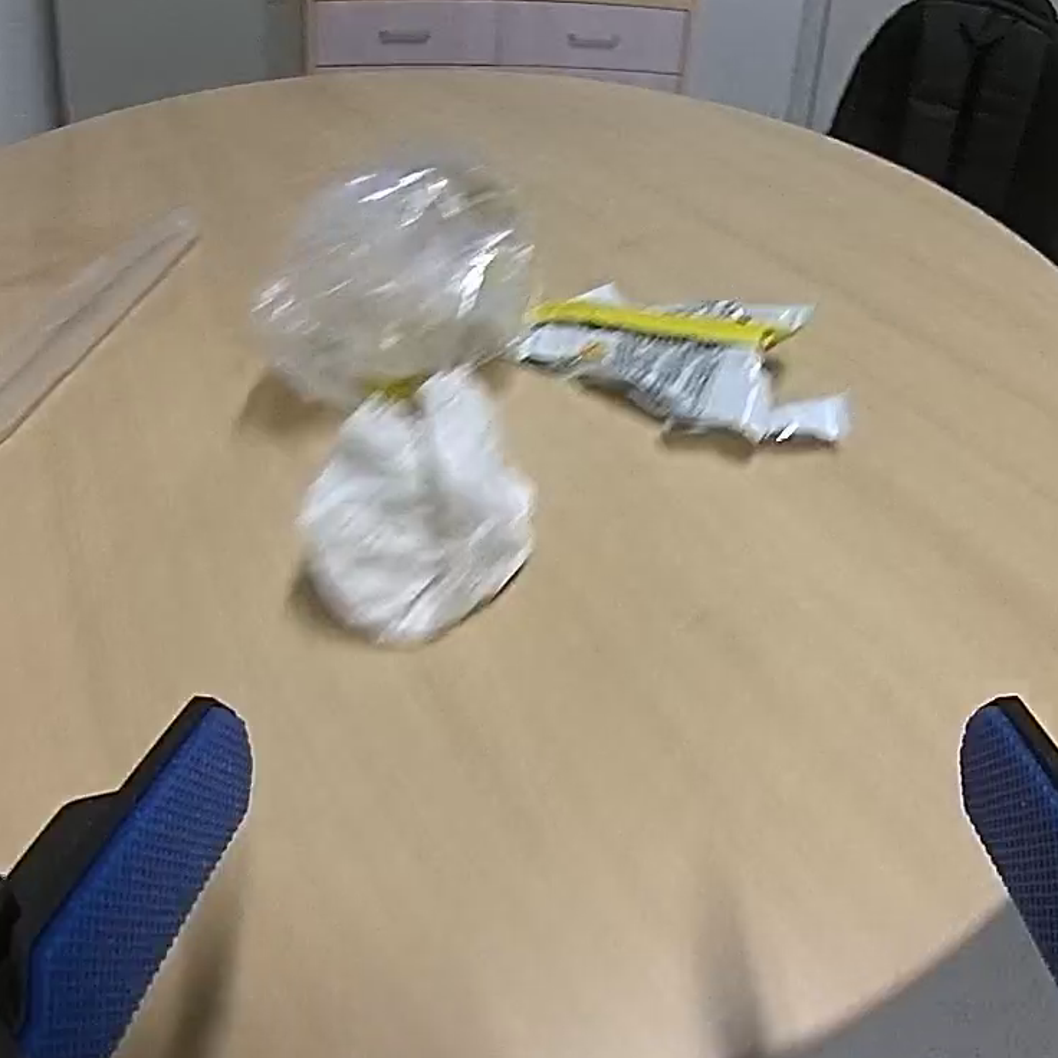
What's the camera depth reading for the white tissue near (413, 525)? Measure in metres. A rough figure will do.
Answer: 0.22 metres
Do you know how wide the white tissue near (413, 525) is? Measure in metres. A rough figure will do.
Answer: 0.06 metres
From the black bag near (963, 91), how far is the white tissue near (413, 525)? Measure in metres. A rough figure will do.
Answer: 0.99 metres
